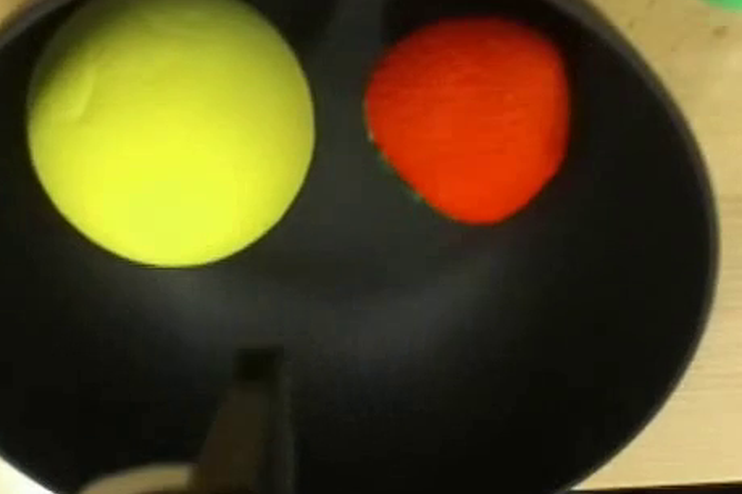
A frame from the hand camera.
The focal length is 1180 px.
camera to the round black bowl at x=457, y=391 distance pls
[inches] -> 12.5 in.
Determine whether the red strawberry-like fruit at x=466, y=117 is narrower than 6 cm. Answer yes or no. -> Yes.
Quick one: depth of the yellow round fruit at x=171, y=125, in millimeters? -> 229 mm.
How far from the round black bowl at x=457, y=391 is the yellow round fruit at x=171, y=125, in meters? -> 0.118 m.
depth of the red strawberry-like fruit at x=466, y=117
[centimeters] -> 25.2 cm.
